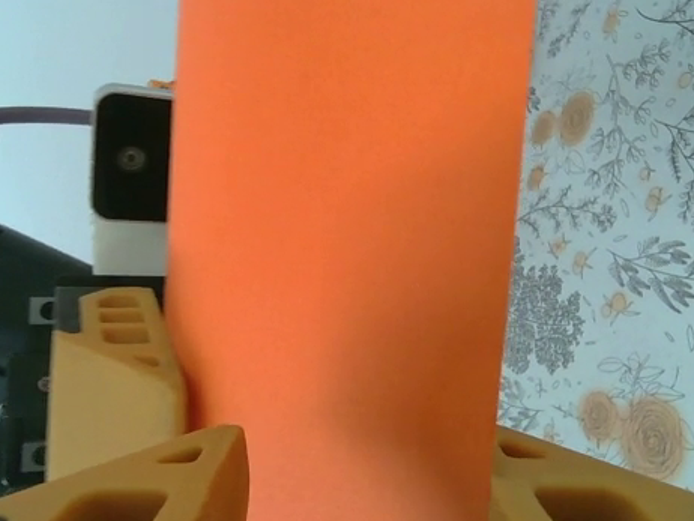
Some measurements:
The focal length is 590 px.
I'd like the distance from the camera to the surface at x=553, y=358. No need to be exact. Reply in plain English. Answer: Estimated at 40 cm.
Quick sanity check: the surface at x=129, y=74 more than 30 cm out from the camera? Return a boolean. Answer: True
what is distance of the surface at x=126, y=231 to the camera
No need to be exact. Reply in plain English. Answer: That's 19 cm.
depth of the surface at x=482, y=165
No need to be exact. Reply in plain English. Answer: I'd say 7 cm.
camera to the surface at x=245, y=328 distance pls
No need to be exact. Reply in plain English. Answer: It's 10 cm away.
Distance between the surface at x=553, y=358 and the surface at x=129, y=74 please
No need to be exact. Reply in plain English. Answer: Roughly 49 cm.
